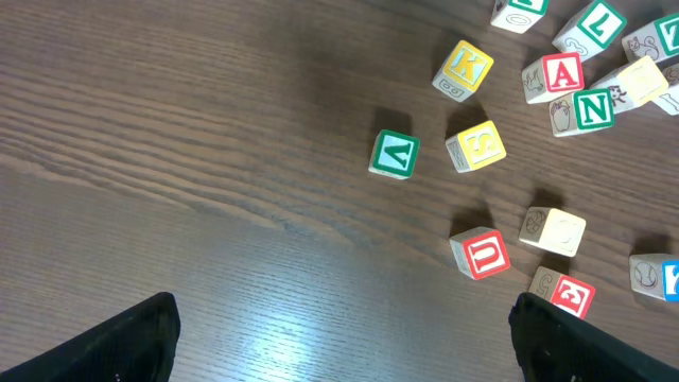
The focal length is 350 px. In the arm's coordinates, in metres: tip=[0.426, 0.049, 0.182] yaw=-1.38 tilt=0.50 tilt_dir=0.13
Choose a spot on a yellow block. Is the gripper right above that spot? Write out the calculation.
Yellow block: at (468, 65)
Where the gripper would land: (332, 243)
Offset right in the picture ~ 0.101 m
Offset up in the picture ~ 0.138 m
Picture right, in the arm's axes = (cos(yaw), sin(yaw)) = (cos(-1.38), sin(-1.38)) = (0.190, -0.982)
Picture up, in the arm's axes = (-sin(yaw), cos(yaw)) = (0.982, 0.190)
Move = offset right * picture right + offset up * picture up = 0.101 * (0.190, -0.982) + 0.138 * (0.982, 0.190) = (0.155, -0.073) m
Goal = tip + move = (0.426, 0.049) + (0.155, -0.073) = (0.581, -0.024) m
Length of the move = sqrt(0.155**2 + (-0.073)**2) = 0.171 m
Lined up (within 0.02 m)? 0.171 >= 0.02, so no
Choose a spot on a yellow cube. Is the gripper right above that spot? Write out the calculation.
Yellow cube: at (474, 146)
Where the gripper would land: (332, 243)
Offset right in the picture ~ 0.105 m
Offset up in the picture ~ 0.076 m
Picture right, in the arm's axes = (cos(yaw), sin(yaw)) = (cos(-1.38), sin(-1.38)) = (0.190, -0.982)
Picture up, in the arm's axes = (-sin(yaw), cos(yaw)) = (0.982, 0.190)
Move = offset right * picture right + offset up * picture up = 0.105 * (0.190, -0.982) + 0.076 * (0.982, 0.190) = (0.095, -0.089) m
Goal = tip + move = (0.426, 0.049) + (0.095, -0.089) = (0.521, -0.040) m
Length of the move = sqrt(0.095**2 + (-0.089)**2) = 0.130 m
Lined up (within 0.02 m)? 0.130 >= 0.02, so no
